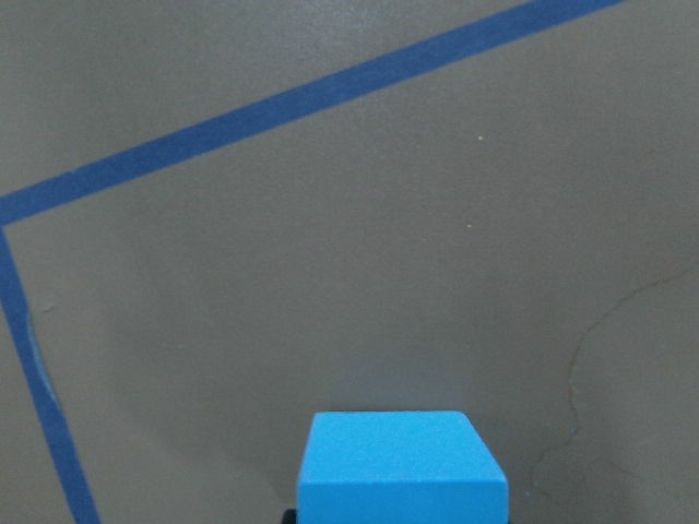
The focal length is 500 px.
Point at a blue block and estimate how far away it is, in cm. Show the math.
Pixel: (391, 466)
Opposite edges: (301, 467), (499, 467)
Size in the image = 499 - 301 = 198 px
True size ≈ 4.6 cm
Depth = focal length * true size / size in the image = 500 * 4.6 / 198 = 11.6 cm
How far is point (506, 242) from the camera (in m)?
0.165
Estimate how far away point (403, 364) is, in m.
0.170
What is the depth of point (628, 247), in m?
0.162
